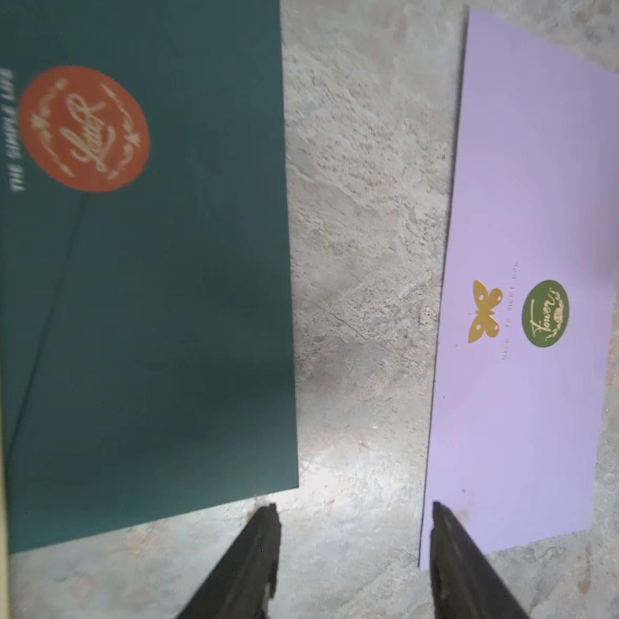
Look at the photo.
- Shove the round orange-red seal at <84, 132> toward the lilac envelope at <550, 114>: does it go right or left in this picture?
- Right
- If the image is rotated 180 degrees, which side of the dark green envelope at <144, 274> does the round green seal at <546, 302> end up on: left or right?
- Left
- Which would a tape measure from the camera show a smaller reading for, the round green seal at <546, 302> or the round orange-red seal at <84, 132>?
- The round orange-red seal
